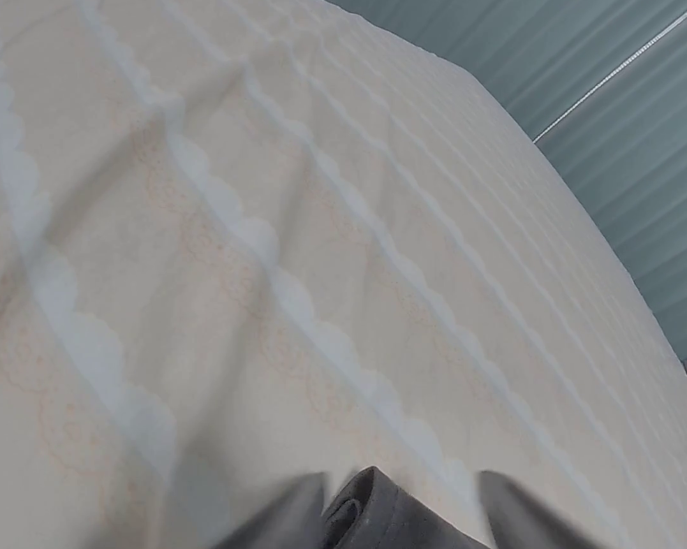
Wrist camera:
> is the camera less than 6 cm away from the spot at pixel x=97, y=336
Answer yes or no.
no
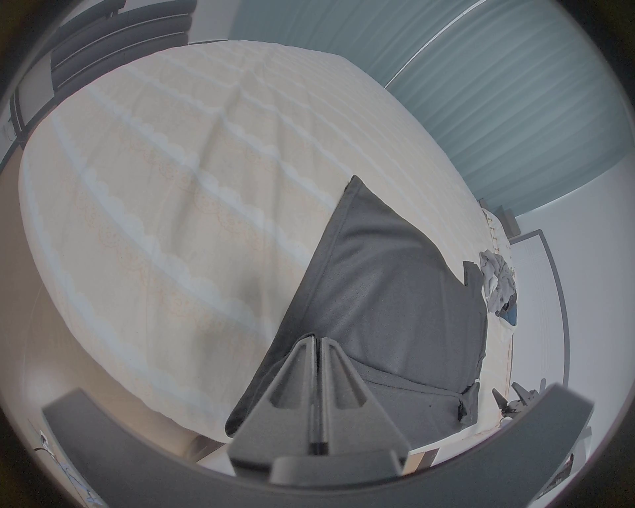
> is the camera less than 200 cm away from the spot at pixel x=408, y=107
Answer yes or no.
yes
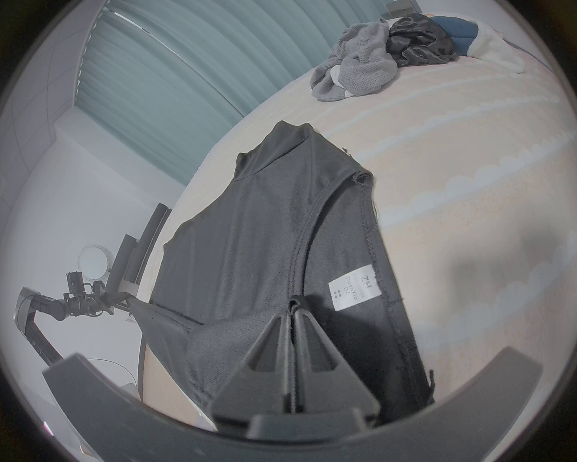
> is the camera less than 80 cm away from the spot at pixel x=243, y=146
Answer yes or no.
yes
